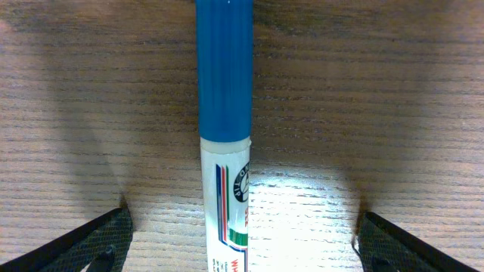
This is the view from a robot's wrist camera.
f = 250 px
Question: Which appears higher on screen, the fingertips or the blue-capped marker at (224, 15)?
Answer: The blue-capped marker at (224, 15).

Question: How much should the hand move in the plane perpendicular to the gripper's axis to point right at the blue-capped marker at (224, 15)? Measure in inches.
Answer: 0.1 in to the left / 2.9 in up.

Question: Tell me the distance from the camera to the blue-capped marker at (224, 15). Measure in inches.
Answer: 2.3 in.

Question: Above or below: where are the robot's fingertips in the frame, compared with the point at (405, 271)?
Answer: Above.

